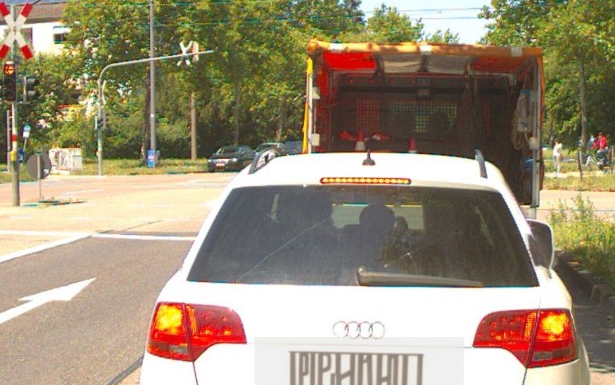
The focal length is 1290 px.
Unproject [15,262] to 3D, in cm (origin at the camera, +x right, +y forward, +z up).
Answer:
(-361, 1628, -81)

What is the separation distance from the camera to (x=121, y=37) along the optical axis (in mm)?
73185

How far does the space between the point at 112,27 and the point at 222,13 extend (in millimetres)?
7691

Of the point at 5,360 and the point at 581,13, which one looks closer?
the point at 5,360

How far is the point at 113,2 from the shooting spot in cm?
7373

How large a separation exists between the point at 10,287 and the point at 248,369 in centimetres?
954

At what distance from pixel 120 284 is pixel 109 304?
1482mm

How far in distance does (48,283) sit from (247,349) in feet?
32.4

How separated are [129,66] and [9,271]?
2380 inches

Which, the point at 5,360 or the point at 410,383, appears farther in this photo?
the point at 5,360

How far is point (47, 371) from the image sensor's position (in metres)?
8.55

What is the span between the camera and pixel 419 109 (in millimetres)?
14983

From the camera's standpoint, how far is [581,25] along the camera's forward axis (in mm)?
60684

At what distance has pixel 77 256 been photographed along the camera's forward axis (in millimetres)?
17176

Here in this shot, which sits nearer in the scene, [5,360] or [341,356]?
[341,356]

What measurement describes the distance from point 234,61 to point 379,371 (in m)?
76.1

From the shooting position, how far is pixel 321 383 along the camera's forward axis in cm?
441

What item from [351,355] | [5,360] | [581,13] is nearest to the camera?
[351,355]

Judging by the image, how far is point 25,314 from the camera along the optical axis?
1141cm

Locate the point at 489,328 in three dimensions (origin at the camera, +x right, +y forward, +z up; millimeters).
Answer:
(610, 4312, -436)

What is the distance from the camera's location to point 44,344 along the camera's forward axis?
31.9ft

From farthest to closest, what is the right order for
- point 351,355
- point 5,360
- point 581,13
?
point 581,13
point 5,360
point 351,355

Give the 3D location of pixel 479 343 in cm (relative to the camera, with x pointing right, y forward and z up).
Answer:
(57, 428, -48)
